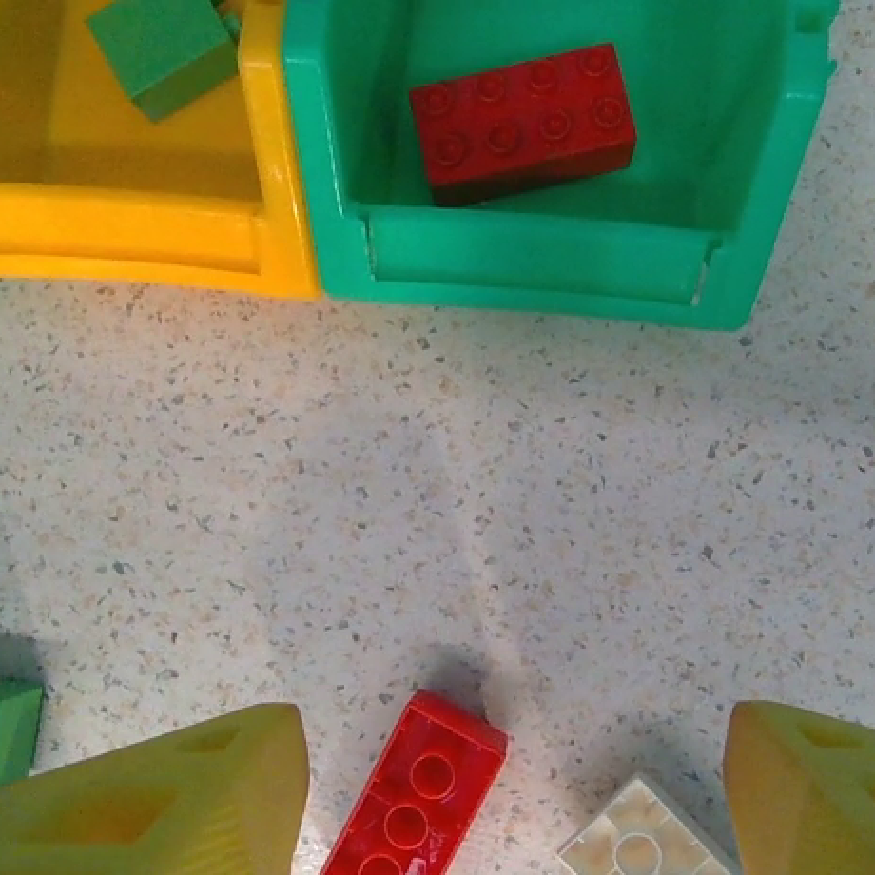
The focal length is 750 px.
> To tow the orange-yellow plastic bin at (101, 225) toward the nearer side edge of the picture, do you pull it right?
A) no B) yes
A) no
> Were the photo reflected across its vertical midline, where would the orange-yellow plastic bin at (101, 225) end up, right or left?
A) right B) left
A) right
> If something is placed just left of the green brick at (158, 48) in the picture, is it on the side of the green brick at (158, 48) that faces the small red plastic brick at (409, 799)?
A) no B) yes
A) no
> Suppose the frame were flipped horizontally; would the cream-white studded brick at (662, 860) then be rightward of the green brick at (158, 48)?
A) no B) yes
A) no
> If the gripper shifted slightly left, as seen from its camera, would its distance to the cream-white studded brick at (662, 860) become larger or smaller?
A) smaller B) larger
B) larger
